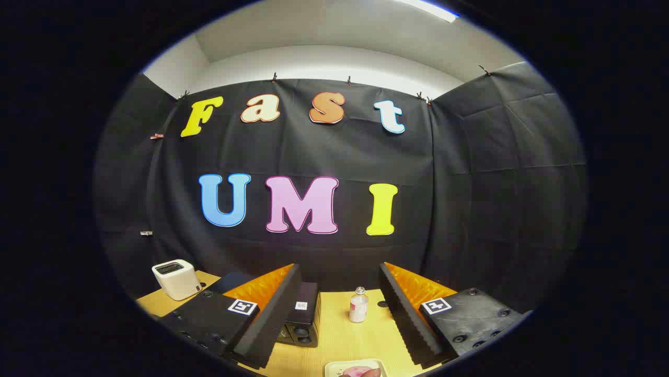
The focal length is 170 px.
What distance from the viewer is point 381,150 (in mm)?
895

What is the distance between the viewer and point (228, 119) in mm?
766

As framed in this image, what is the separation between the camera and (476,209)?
0.668 m

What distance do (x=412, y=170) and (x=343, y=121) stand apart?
0.505 metres

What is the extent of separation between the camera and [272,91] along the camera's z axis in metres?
0.816

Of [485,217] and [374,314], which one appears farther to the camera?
[485,217]

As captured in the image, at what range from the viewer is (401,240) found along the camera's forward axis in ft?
2.904

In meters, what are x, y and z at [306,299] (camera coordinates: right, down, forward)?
(-0.094, 0.337, 0.392)

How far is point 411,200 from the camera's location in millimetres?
905

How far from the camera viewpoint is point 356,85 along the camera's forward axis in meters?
0.895

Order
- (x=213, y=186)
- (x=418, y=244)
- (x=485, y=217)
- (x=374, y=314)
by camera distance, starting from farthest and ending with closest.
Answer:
(x=418, y=244) > (x=213, y=186) > (x=485, y=217) > (x=374, y=314)

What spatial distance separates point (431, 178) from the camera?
3.076 ft

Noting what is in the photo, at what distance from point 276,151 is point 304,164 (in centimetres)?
17.1

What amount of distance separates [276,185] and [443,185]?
93.3cm

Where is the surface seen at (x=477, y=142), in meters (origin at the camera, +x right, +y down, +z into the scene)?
(0.746, -0.328, 0.649)

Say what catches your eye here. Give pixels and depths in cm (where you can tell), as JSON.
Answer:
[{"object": "white boxy appliance", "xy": [176, 279]}, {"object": "black toaster oven", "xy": [303, 320], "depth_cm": 28.8}, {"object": "pale plate", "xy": [355, 368]}, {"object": "wooden table", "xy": [339, 335]}, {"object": "small clear bottle", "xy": [358, 305]}]

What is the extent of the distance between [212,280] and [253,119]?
1.075 meters
